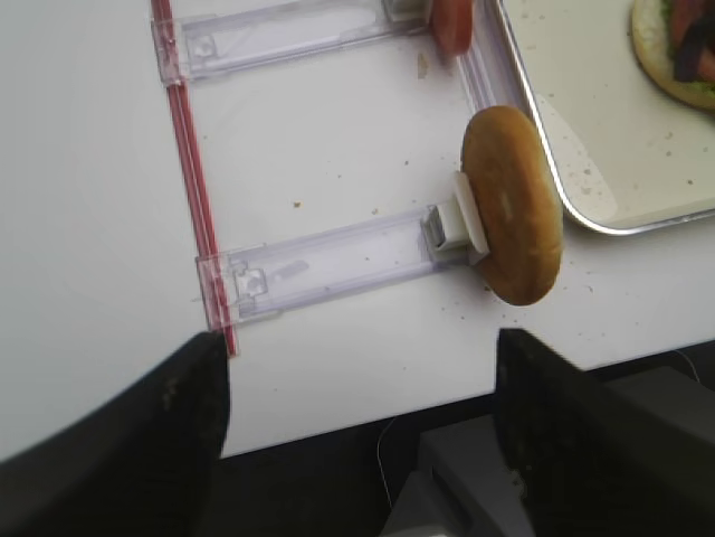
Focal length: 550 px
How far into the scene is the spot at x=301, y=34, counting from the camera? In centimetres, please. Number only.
31.8

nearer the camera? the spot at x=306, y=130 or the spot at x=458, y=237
spot at x=458, y=237

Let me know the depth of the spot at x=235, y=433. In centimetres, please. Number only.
27.6

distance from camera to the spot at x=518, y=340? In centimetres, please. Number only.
10.8

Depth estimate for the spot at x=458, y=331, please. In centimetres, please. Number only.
28.7

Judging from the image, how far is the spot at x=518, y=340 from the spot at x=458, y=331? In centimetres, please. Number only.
18.1

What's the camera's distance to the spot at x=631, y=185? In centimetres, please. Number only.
30.1

